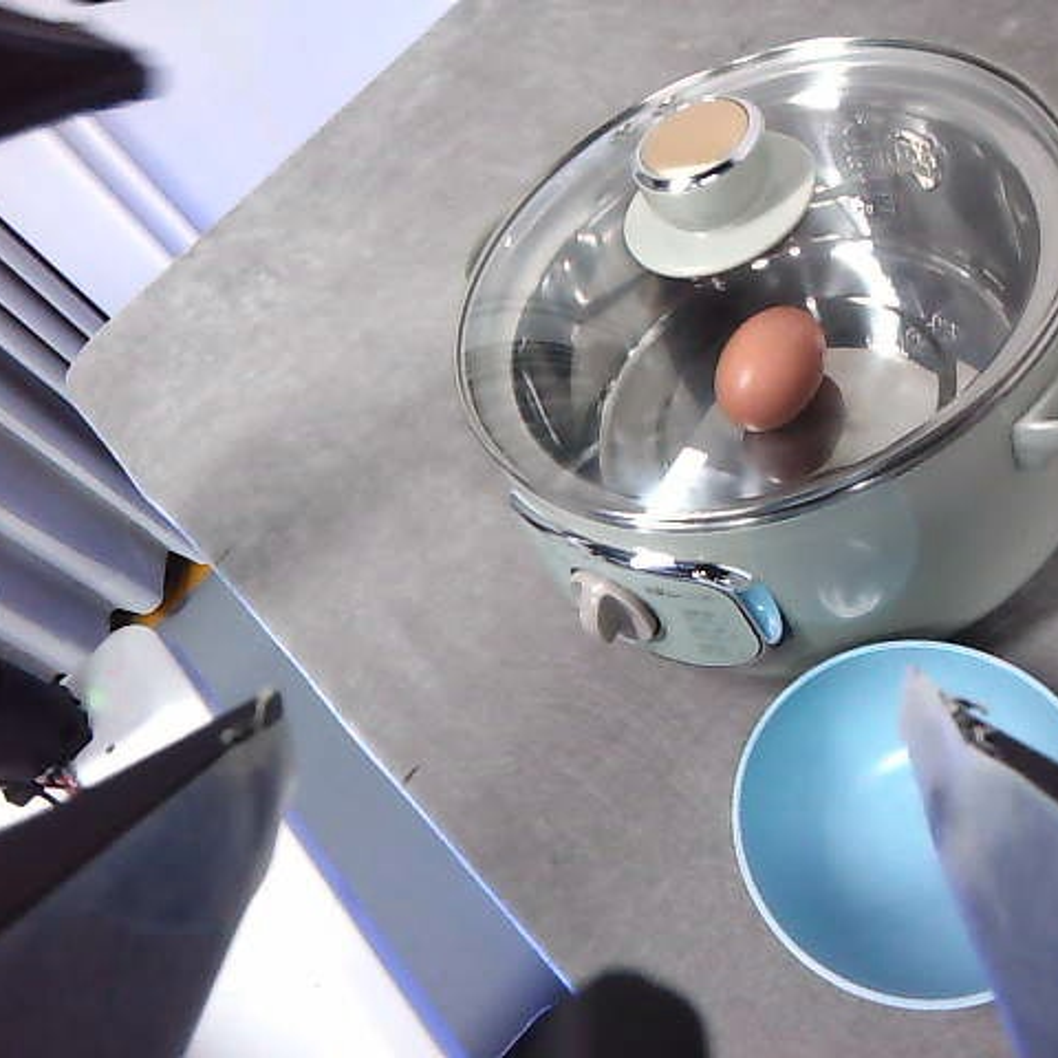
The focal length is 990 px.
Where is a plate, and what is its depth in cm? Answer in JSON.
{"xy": [876, 847], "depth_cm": 36.5}
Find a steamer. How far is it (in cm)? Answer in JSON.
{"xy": [876, 532], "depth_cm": 32.2}
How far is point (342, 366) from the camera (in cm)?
66.6
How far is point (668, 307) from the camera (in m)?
0.478
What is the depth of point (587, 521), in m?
0.346
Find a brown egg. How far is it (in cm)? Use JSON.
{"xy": [770, 366], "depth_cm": 40.8}
